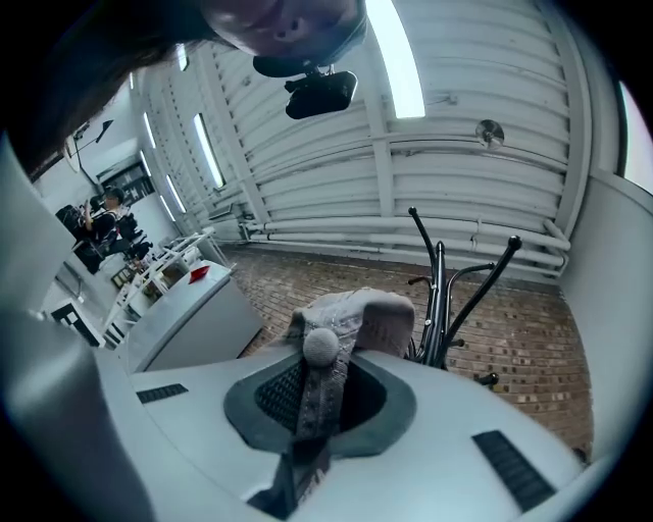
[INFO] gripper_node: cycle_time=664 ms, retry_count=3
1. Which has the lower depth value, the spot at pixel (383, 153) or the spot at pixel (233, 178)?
the spot at pixel (383, 153)
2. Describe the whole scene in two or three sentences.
A wide-angle view shows a room with a brick wall, a white ribbed ceiling and long bright lights. A light-coloured piece of fabric is in the middle, near the gripper, with a black coat stand to its right. On the left are a white counter with a red item on it and a person in the background.
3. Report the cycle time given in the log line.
664 ms
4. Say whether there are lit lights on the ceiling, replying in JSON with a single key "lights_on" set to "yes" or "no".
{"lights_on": "yes"}
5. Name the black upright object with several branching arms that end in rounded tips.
A coat stand
